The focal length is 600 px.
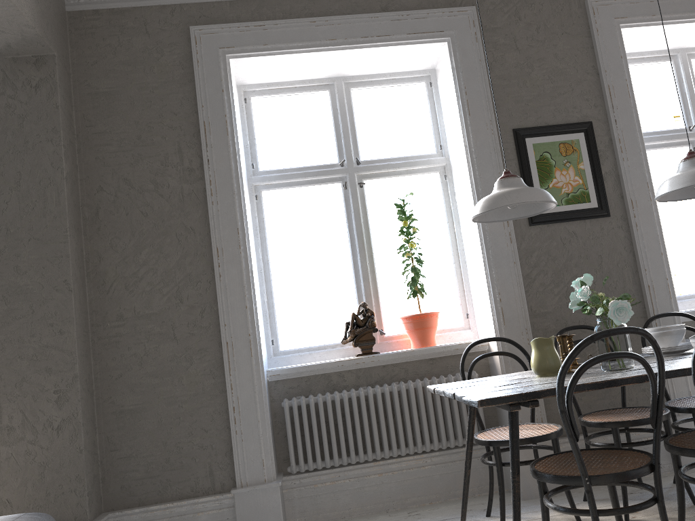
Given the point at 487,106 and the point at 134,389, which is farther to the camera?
the point at 487,106

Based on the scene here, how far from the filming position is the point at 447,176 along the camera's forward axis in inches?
159

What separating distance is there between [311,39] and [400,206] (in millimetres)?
1157

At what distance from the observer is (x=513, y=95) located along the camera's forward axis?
3.76 metres

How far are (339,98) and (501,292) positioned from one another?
5.53ft

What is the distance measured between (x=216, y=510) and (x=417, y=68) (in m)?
3.00

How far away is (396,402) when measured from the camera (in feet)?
11.5

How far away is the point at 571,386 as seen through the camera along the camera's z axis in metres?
1.96

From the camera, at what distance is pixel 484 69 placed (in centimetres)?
373

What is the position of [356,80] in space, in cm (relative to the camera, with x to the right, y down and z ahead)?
(-11, -122, 407)

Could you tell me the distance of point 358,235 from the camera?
3.90 metres

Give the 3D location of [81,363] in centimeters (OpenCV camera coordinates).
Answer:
(-152, 54, 312)

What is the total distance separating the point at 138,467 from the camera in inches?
126

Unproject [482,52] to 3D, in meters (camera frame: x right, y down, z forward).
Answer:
(0.68, -1.30, 3.75)

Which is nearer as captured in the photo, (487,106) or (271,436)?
(271,436)

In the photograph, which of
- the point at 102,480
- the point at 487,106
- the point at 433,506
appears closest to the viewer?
the point at 102,480

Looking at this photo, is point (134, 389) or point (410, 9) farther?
point (410, 9)

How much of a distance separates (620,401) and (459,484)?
1067 millimetres

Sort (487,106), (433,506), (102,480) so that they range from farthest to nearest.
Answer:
(487,106) → (433,506) → (102,480)

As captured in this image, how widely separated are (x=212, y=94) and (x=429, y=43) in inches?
54.0

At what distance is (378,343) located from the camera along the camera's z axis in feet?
12.5

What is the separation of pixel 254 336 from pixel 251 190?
1.02 meters

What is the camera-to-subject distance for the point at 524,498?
11.0 feet
